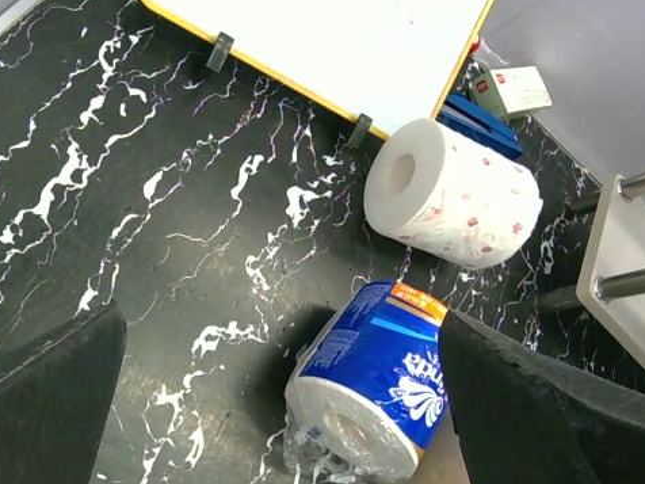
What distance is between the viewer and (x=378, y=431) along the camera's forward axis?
336 mm

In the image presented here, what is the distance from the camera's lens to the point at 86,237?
360mm

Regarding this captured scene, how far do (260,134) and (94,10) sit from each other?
6.55 inches

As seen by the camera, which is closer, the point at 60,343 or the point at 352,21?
the point at 60,343

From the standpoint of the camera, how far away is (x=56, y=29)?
390mm

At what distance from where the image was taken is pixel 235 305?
0.409 meters

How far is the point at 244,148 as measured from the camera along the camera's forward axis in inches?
17.92

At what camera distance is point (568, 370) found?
100mm

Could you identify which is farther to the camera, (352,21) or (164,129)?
(352,21)

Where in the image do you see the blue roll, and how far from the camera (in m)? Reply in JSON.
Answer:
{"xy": [369, 384], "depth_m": 0.342}

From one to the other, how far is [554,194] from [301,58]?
406 mm

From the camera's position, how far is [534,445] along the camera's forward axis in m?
0.092

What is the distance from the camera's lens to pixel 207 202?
421mm

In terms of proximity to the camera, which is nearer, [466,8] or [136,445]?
[136,445]

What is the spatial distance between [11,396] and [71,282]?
0.286 metres

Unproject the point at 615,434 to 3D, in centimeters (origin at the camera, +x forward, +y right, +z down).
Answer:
(7.0, 3.8, 2.5)

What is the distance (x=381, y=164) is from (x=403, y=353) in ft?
0.678

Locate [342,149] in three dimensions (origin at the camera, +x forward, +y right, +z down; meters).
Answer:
(0.518, 0.018, -0.089)
